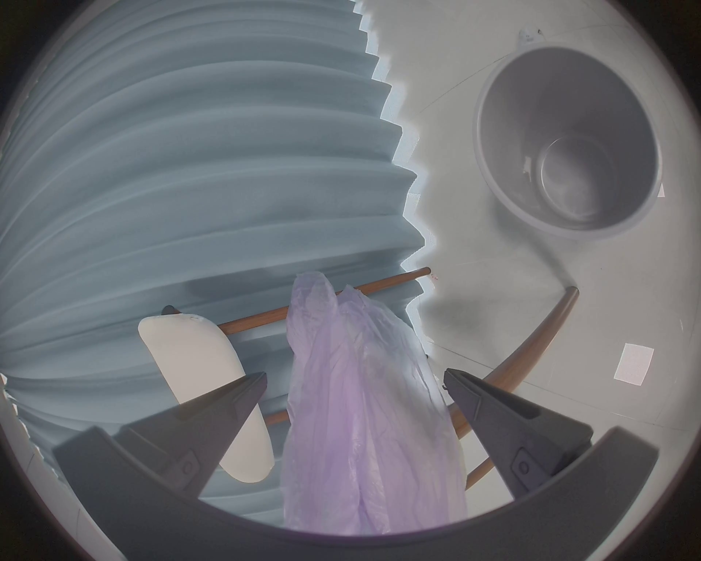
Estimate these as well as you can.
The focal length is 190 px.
From where the camera is, is the surface at (207, 279) the more distant one compared to the surface at (492, 360)?
No
From where the camera is, is the surface at (427, 304) the more distant one compared to the surface at (264, 162)?
Yes
How far would I have to move to get from the surface at (223, 240) to the surface at (427, 304) in a straight line? In centimeters, please.
About 65.8 centimeters.
Would you say the surface at (223, 240) lies more than 29 centimeters from where the camera is?
Yes
What depth would a depth sensor at the camera report for the surface at (485, 192)? In centimeters, please.
Depth: 37.3 centimeters.
From the camera, how far is the surface at (243, 304)? In centimeters, please.
Depth: 43.6 centimeters.
How long would a straight line from the surface at (207, 279) to the surface at (492, 360) be? In centimeters, please.
Estimated: 74.1 centimeters.
